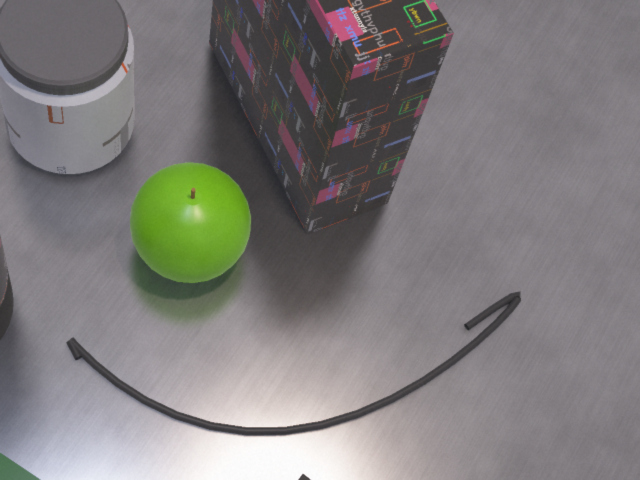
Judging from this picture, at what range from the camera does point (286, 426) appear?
78.5 cm

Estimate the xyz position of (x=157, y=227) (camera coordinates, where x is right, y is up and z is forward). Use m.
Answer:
(-0.097, 0.007, 0.769)

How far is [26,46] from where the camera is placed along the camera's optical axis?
2.464ft

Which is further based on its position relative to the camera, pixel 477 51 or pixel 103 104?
pixel 477 51

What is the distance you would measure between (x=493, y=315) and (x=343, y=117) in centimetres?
19.9

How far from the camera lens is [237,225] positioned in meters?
0.780

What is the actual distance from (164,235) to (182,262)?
2.0cm

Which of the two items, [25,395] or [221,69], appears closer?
[25,395]

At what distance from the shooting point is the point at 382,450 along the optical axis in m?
0.791

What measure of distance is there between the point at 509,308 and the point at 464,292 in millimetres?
31

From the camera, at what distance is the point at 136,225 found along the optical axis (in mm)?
780

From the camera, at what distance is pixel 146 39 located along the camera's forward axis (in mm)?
894

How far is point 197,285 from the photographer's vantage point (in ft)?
2.694

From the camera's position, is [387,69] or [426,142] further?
[426,142]

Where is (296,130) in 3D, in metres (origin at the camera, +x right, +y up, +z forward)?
(-0.014, 0.067, 0.788)

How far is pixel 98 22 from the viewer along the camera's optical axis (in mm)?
764

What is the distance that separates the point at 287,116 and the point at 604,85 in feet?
0.860
